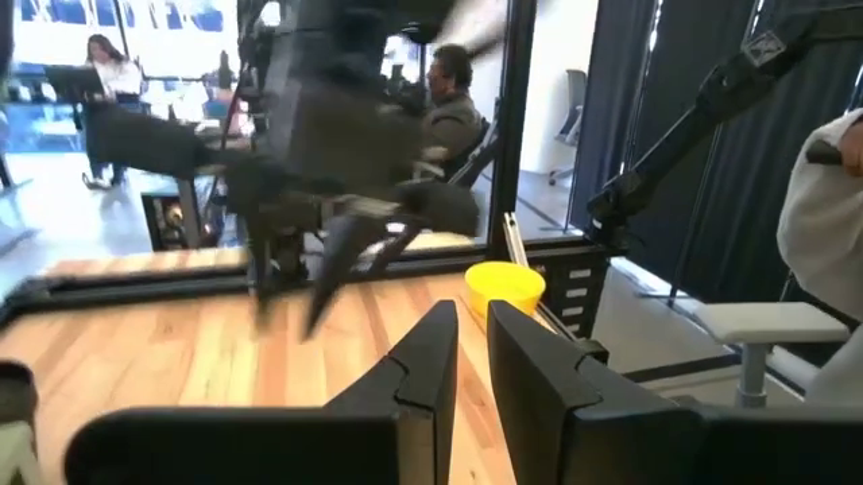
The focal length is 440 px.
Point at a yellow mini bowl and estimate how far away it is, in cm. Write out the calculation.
Location: (499, 280)
Edges: (469, 299), (544, 279)
Span in the image = sqrt((544 - 469)^2 + (299 - 279)^2) = 78 px
Actual span ≈ 11.9 cm
Depth = focal length * actual span / span in the image = 440 * 11.9 / 78 = 67.1 cm
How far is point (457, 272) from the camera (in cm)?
79.1
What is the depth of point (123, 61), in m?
3.81
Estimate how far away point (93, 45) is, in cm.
375.4
